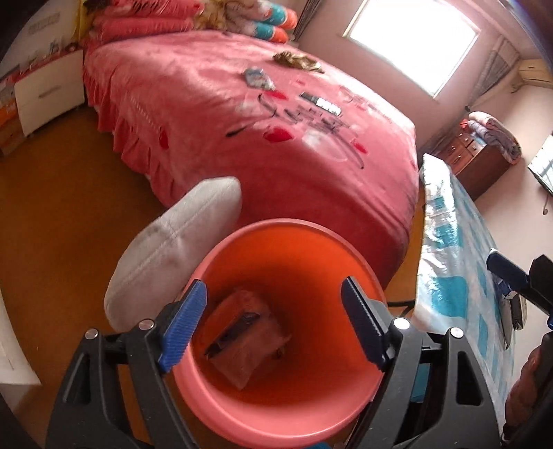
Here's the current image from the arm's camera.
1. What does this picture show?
A gripper is held above an open round orange container with a crumpled wrapper inside, in a bedroom with a pink-covered bed and a table with a blue checked cover.
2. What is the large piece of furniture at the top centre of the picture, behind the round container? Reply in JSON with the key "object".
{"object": "bed"}
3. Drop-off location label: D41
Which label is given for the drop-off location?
The drop-off location label is D41.
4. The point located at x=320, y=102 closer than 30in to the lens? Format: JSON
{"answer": true}
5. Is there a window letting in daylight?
Yes, there is.
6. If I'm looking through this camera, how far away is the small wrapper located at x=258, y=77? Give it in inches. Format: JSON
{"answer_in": 20.4}
